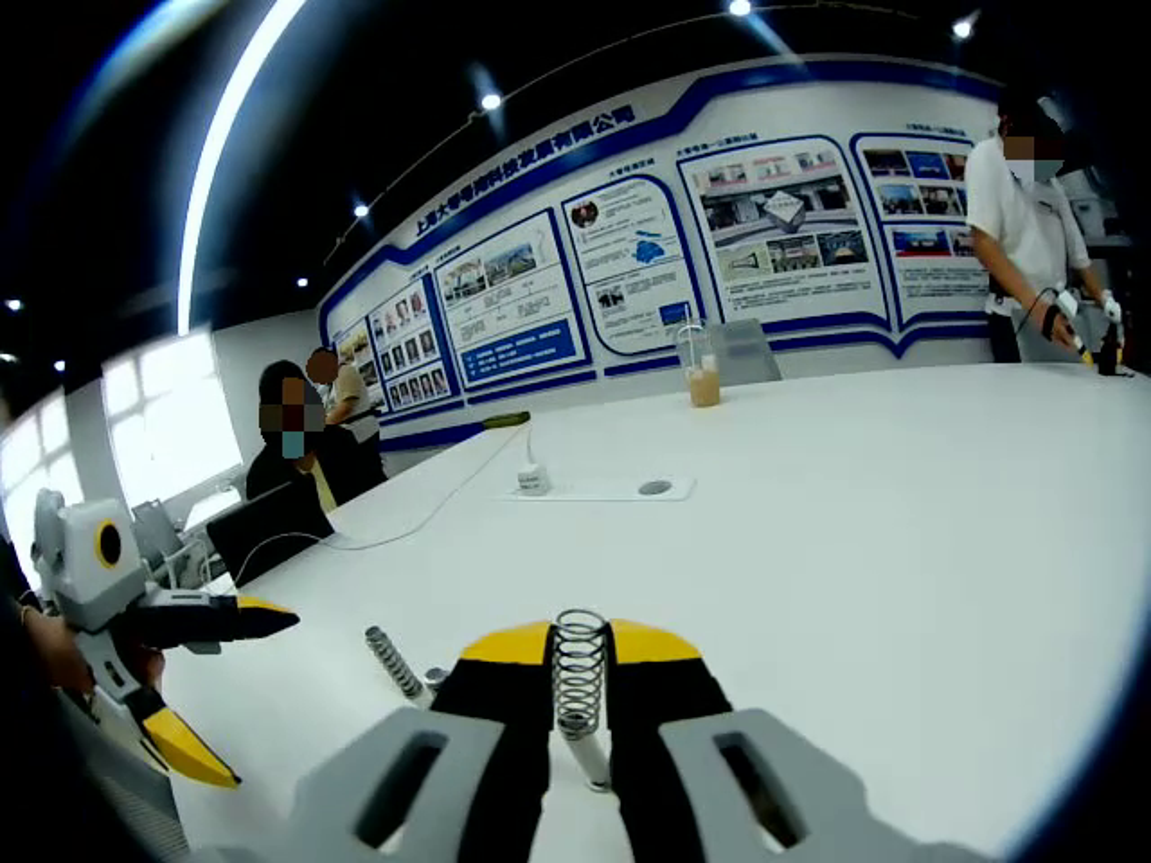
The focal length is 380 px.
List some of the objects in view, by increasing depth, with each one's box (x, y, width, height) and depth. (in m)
small metal cylinder: [559, 716, 52, 77], 0.111 m
small metal cylinder: [423, 667, 27, 27], 0.148 m
white cylindrical adapter: [518, 462, 32, 34], 0.504 m

